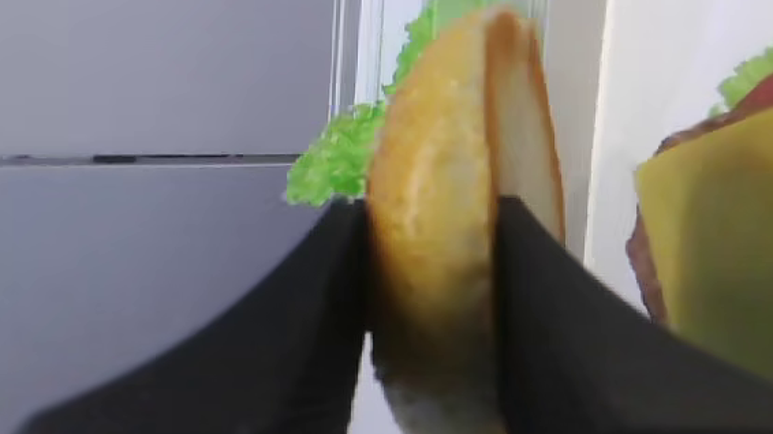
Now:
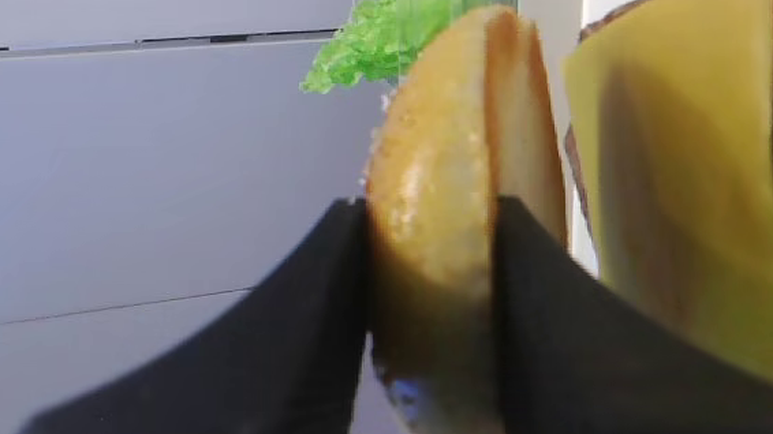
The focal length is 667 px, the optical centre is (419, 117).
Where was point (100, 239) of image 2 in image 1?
out of view
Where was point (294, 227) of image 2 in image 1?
hidden
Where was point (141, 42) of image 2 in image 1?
[15, 157]
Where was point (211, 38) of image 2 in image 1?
[97, 157]
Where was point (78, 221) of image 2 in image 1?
out of view
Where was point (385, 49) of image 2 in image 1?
hidden
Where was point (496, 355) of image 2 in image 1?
on the gripper
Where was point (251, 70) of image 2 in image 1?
[139, 194]
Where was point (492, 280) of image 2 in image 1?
on the gripper
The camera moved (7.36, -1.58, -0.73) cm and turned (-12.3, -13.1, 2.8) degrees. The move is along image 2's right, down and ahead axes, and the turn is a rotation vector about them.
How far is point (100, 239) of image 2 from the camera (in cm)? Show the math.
In image 1: out of view, so can't triangulate
Depth by eye ~ 89.6 cm
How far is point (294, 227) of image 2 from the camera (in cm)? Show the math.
In image 1: hidden, so can't triangulate
Depth by eye ~ 95.4 cm
